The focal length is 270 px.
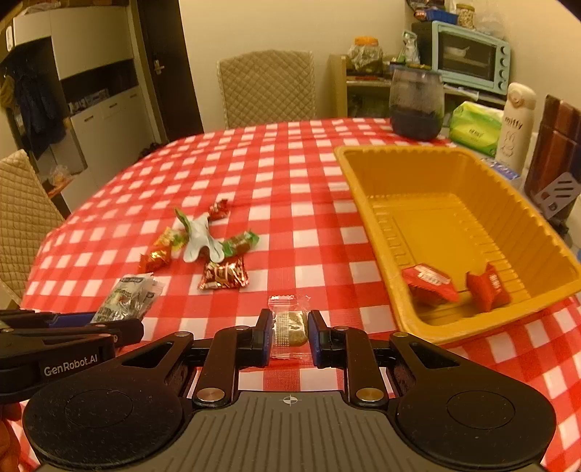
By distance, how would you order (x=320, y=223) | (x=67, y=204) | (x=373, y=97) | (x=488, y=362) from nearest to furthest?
(x=488, y=362)
(x=320, y=223)
(x=373, y=97)
(x=67, y=204)

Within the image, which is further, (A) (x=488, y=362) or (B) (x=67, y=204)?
(B) (x=67, y=204)

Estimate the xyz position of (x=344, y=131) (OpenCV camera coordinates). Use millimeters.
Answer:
(120, -265, 553)

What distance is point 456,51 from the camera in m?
0.790

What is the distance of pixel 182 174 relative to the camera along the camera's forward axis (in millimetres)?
477

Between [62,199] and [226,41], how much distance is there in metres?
1.626

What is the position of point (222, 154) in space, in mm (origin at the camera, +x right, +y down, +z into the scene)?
(-137, -197, 517)

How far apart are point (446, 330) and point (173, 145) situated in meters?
0.722

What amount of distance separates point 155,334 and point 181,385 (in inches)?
7.35

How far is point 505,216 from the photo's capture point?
0.248m

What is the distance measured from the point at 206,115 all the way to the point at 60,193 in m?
1.321

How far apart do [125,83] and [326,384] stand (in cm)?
327.5

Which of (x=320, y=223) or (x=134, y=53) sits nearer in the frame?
(x=320, y=223)

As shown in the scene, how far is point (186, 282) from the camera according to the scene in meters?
0.273

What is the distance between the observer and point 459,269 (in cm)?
24.9

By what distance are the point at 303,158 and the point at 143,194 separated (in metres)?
0.300

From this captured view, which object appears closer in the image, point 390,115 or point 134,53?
point 390,115

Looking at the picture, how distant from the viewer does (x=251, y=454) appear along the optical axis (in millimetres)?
39

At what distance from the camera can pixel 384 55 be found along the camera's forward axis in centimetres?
104.8

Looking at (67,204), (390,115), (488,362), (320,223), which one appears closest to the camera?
(488,362)

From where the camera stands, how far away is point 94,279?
28.9 centimetres

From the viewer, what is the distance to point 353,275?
25.9 centimetres

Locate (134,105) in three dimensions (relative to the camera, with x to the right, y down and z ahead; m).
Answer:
(-1.681, -1.569, 2.272)
